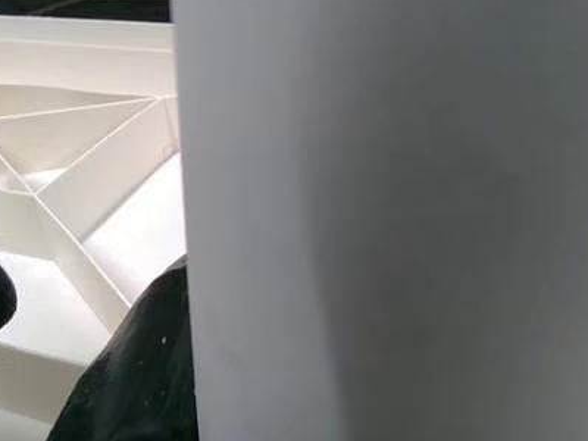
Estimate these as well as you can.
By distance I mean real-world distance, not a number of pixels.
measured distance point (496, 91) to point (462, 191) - 0.9 centimeters
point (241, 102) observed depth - 5.4 centimeters
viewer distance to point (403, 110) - 4.9 centimeters
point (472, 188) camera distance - 5.1 centimeters
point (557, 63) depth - 4.7 centimeters
